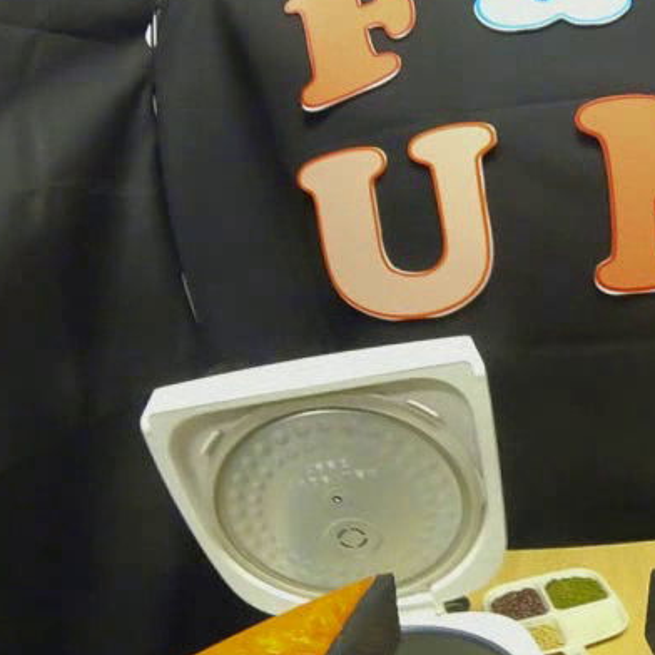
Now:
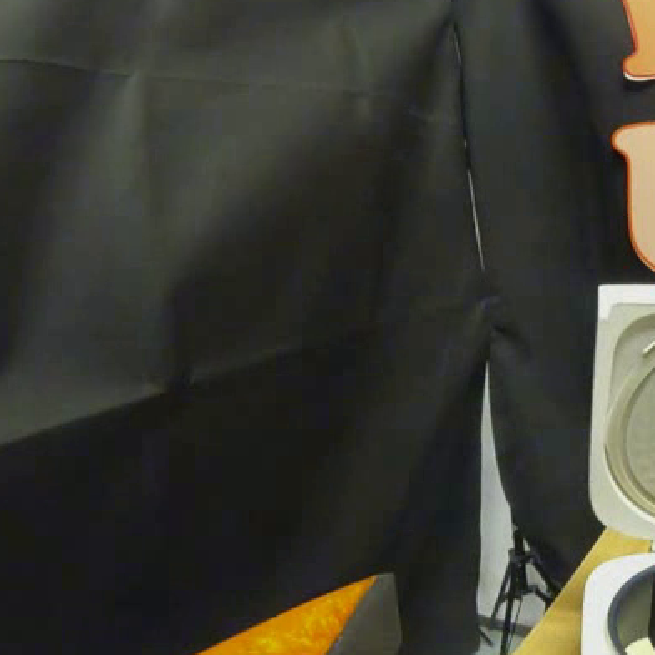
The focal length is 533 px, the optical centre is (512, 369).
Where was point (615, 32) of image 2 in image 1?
[295, 62]
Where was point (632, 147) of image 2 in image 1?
[317, 183]
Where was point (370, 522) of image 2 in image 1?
[150, 608]
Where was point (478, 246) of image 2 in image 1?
[195, 310]
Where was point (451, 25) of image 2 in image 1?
[148, 86]
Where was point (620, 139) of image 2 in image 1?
[305, 176]
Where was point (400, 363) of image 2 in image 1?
[129, 450]
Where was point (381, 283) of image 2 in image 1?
[89, 375]
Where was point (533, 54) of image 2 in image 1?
[223, 99]
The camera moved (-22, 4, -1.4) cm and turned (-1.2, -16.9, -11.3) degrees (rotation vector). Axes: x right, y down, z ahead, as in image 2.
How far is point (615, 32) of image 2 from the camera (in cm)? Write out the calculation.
Same point in image 1: (295, 62)
Lens distortion: too large to triangulate
Estimated depth ≈ 80.5 cm
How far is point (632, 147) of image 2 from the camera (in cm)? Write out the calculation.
Same point in image 1: (317, 183)
Lens distortion: too large to triangulate
Estimated depth ≈ 85.6 cm
